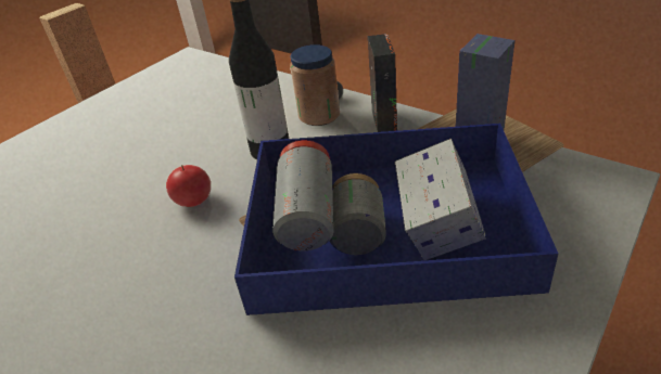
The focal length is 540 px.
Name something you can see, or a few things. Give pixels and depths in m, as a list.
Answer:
- jar (304, 197): 0.698 m
- bottle (254, 76): 0.879 m
- box (484, 80): 0.848 m

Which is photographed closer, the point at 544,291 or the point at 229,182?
the point at 544,291

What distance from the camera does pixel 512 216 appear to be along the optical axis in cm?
80.2

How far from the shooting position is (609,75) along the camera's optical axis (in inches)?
94.83

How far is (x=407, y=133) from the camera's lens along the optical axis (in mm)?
884

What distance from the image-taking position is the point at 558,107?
223.6 centimetres

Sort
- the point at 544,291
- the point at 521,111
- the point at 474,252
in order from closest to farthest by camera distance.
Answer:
1. the point at 544,291
2. the point at 474,252
3. the point at 521,111

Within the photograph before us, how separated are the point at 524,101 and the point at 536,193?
1.600 m

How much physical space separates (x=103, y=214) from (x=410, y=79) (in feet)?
6.202

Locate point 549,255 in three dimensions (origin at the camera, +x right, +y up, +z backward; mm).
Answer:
(270, -84, -642)

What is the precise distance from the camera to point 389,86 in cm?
95.4

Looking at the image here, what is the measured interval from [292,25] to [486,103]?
2.068 metres

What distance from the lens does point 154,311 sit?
0.738m

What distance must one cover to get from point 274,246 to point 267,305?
0.122 m

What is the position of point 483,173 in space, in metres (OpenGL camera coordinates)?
(0.259, 0.022, -0.889)

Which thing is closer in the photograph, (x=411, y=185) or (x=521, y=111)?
(x=411, y=185)

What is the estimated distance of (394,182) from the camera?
0.895 metres

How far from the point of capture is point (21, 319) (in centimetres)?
75.4
